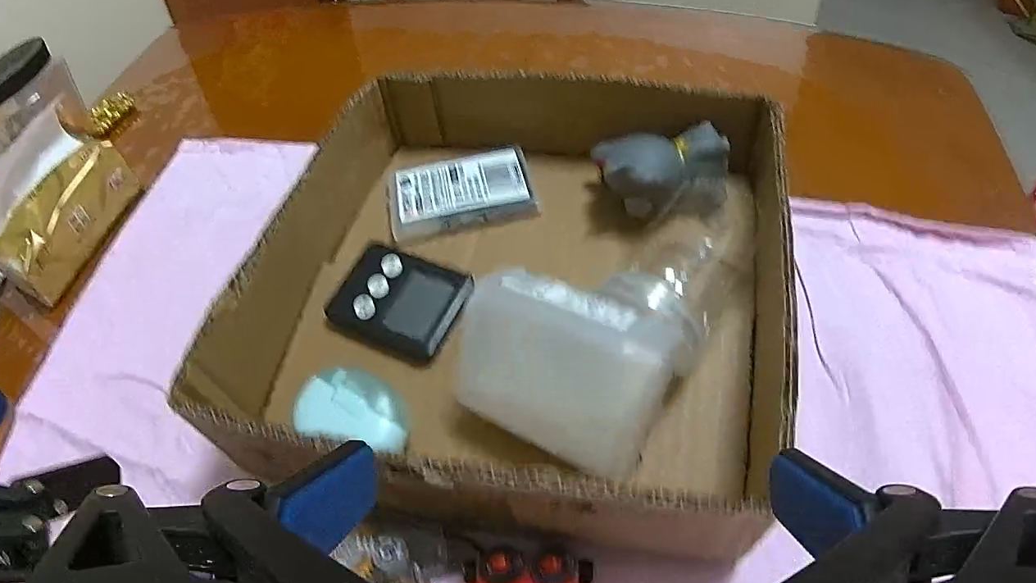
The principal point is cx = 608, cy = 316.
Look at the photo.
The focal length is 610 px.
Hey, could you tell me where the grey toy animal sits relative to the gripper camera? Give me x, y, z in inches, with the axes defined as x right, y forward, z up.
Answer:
(1.7, 12.5, 2.8)
